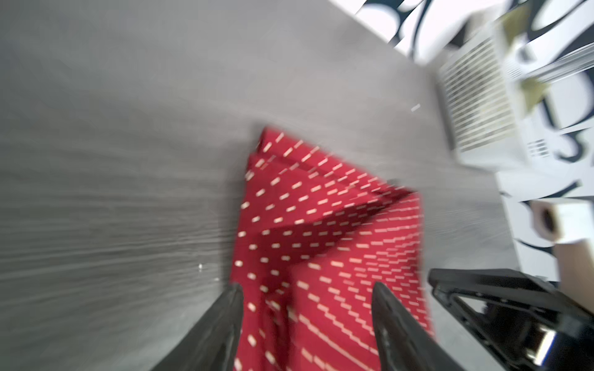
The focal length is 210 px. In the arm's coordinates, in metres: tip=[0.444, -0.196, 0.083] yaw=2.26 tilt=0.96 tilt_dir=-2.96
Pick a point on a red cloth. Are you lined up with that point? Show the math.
Red cloth: at (329, 235)
Where the gripper would land if lowered vertically: (252, 284)
Error right in the image ~ 0.063 m
Error up in the image ~ 0.032 m
Image right, in the arm's axes = (cos(yaw), sin(yaw)) = (cos(2.26), sin(2.26)) = (-0.636, 0.772)
Image up, in the arm's axes = (-sin(yaw), cos(yaw)) = (-0.772, -0.636)
Move = error right * image right + error up * image up = 0.063 * (-0.636, 0.772) + 0.032 * (-0.772, -0.636) = (-0.065, 0.028) m
Target = tip + move = (0.444, -0.196) + (-0.065, 0.028) = (0.379, -0.168) m
Distance to move = sqrt((-0.065)**2 + 0.028**2) = 0.071 m
Lined up (within 0.02 m)? 0.071 >= 0.02, so no
